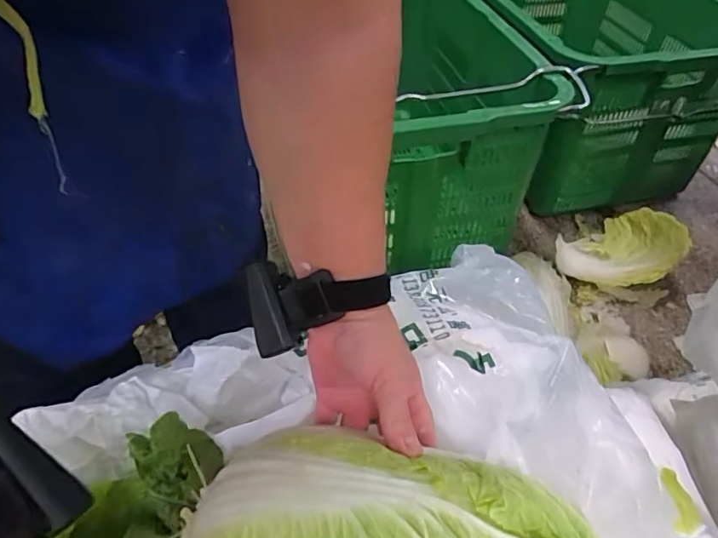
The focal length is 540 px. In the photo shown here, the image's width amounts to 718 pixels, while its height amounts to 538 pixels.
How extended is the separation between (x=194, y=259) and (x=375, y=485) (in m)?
0.354

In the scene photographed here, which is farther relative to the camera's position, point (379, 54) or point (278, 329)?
point (278, 329)

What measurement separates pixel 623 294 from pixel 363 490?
0.836 meters

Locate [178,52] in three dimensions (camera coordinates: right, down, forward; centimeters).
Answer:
(-14.3, -17.3, 44.4)

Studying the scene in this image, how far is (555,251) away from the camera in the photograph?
1071 millimetres

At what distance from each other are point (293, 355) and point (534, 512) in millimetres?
242

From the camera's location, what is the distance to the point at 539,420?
414 mm

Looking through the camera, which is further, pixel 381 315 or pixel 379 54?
pixel 381 315

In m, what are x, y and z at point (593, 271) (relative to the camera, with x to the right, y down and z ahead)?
(0.458, 0.004, 1.020)

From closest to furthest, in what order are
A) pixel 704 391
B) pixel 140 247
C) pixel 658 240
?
1. pixel 140 247
2. pixel 704 391
3. pixel 658 240

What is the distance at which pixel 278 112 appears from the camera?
329 millimetres

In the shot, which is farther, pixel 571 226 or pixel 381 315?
pixel 571 226

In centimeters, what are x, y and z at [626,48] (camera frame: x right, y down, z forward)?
(71.4, -58.8, 138.5)

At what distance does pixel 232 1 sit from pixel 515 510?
1.051 feet

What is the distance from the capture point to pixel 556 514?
293mm

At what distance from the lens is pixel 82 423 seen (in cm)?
39.0

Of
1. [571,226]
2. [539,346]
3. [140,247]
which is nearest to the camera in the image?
[539,346]

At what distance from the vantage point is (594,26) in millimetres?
1461

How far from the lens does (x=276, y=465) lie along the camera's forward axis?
0.313 metres

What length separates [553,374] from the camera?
0.431 m

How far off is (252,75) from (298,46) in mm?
38

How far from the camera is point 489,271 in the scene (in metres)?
0.531

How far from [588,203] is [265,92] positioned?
0.916 metres
